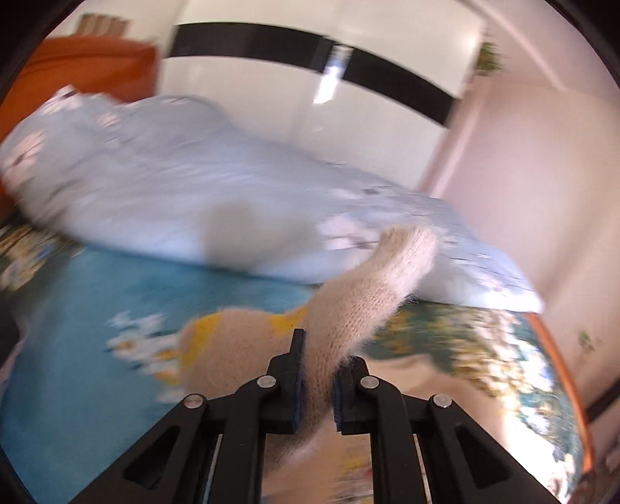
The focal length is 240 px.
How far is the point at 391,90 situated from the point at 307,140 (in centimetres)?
67.1

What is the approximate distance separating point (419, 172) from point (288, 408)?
6.030ft

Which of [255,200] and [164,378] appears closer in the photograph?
[164,378]

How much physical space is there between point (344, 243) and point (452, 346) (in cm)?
29.6

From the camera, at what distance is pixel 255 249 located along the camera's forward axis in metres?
0.382

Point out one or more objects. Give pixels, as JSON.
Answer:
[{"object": "orange wooden headboard", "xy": [78, 74]}]

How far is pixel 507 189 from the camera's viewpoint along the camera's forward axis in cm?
168.6

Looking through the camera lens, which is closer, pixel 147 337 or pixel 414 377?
pixel 147 337

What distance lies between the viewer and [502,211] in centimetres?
176.1

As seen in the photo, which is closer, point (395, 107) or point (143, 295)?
point (143, 295)

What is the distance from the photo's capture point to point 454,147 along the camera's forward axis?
243.9 centimetres

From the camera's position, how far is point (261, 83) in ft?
3.597

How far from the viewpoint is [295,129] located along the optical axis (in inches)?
51.66

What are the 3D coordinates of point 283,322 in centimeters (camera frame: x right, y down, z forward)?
(-1.8, 3.0, 14.4)

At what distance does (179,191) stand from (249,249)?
0.745ft

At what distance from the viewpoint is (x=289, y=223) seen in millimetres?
446

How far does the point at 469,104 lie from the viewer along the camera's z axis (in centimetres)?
207.4

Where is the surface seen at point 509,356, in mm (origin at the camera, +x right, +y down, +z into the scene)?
(490, 206, 425)
